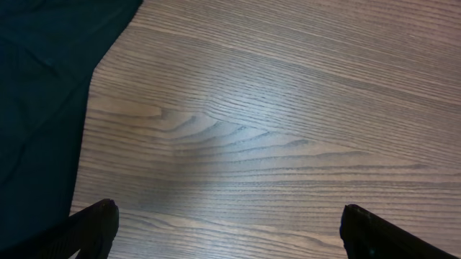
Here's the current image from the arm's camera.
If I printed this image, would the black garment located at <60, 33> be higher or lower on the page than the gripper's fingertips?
higher
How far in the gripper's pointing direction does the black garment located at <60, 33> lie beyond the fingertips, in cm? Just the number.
19.5
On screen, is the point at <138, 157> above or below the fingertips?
above
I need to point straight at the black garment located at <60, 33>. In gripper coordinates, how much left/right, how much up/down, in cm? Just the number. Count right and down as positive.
-18.2, -5.6
